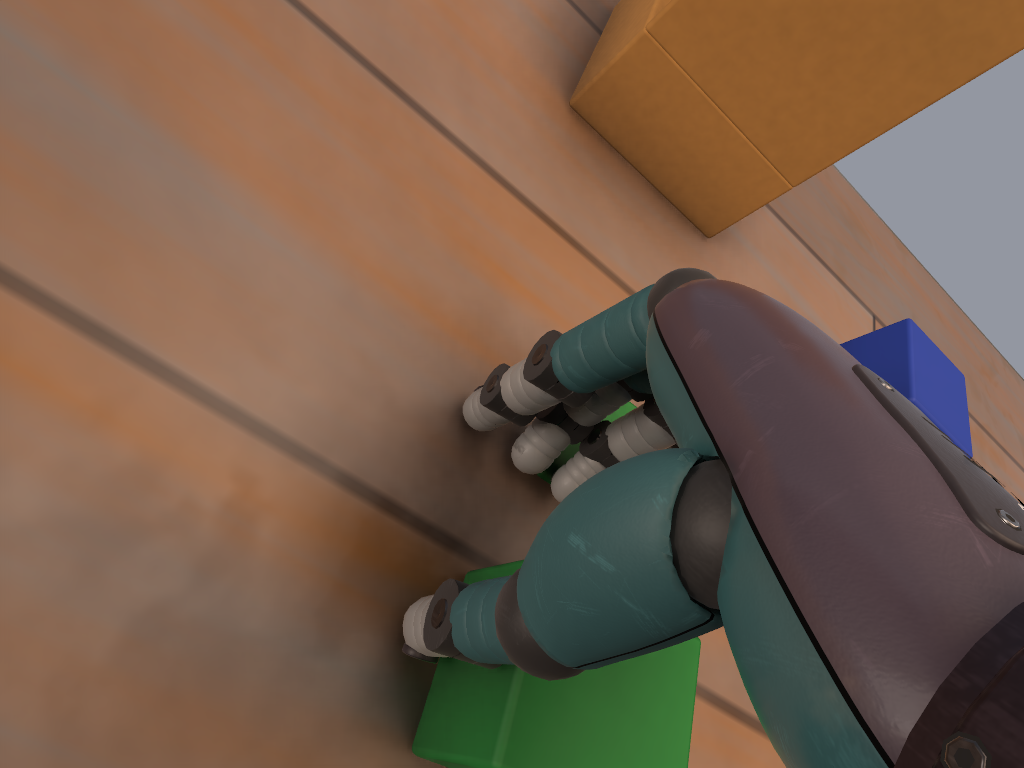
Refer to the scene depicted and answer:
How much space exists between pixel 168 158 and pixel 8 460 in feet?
0.300

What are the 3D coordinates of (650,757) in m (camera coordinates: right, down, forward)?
(0.035, 0.094, 0.167)

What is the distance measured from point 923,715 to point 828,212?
44.5 centimetres

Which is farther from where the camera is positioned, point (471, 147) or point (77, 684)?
point (471, 147)

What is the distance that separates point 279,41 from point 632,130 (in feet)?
0.518

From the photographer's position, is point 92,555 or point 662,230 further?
point 662,230

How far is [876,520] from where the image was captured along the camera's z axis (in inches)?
3.03

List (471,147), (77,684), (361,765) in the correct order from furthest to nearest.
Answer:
(471,147)
(361,765)
(77,684)

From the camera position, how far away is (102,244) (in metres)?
0.169

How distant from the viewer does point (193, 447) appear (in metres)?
0.166

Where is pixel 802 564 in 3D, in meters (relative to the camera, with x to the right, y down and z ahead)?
(0.034, 0.021, 0.078)

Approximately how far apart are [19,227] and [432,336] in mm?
112

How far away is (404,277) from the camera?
222 mm

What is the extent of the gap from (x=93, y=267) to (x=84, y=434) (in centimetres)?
4.3

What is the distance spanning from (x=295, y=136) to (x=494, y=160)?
8.2 centimetres

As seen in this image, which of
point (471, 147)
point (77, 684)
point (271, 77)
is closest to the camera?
point (77, 684)

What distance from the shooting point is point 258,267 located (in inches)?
7.56

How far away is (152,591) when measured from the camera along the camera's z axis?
0.496 feet

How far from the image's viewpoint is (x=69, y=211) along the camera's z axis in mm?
167

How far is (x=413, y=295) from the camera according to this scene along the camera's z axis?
0.221 meters

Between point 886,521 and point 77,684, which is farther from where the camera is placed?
point 77,684

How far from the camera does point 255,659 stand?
0.159 m

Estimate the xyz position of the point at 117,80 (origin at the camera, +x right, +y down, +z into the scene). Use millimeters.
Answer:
(-110, -84, 186)
